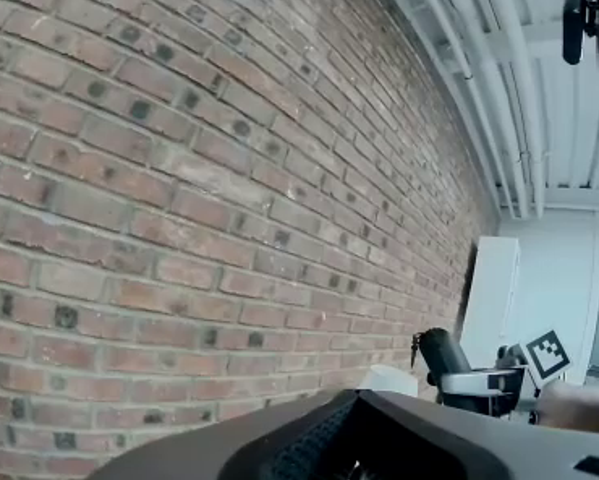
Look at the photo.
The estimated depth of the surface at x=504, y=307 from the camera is 115.2 cm.
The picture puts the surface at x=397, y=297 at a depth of 88.8 cm.
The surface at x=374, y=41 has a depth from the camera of 74.6 cm.
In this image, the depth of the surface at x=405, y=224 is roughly 89.6 cm.
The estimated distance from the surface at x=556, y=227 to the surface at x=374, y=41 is 271.8 cm.
